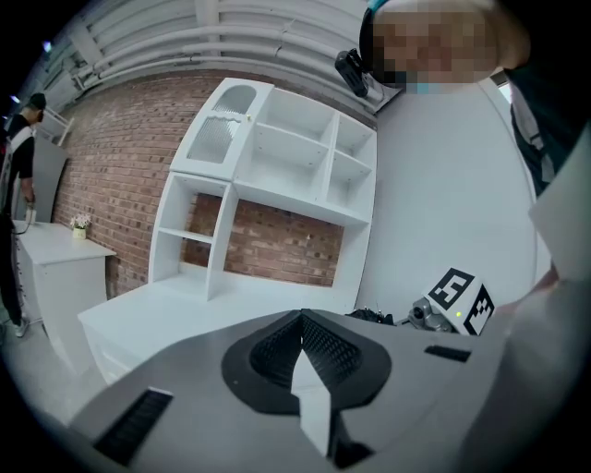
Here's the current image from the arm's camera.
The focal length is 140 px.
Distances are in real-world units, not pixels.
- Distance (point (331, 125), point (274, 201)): 0.571 metres
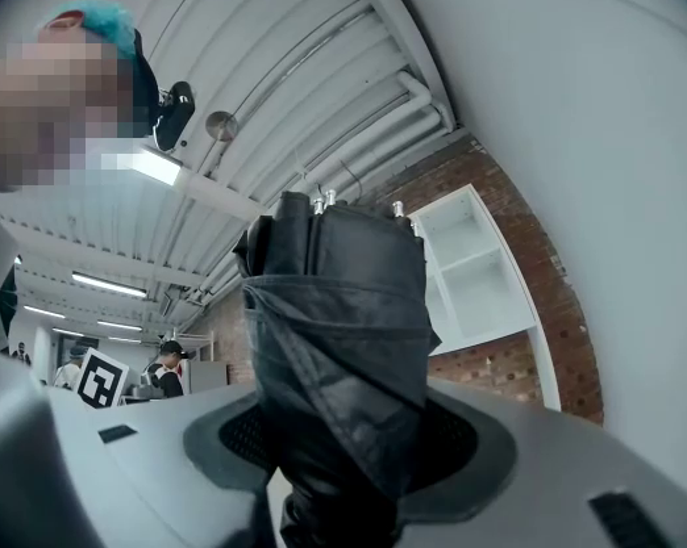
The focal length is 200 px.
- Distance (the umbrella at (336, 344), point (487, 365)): 1.108 metres
